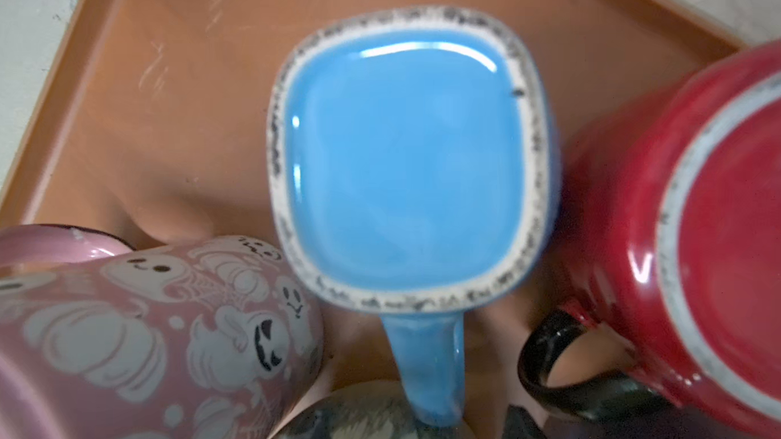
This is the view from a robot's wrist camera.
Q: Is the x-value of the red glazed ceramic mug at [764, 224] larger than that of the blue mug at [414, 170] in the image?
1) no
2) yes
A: 2) yes
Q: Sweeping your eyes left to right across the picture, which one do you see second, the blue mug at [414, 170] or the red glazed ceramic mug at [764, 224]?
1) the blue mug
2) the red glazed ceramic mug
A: 2) the red glazed ceramic mug
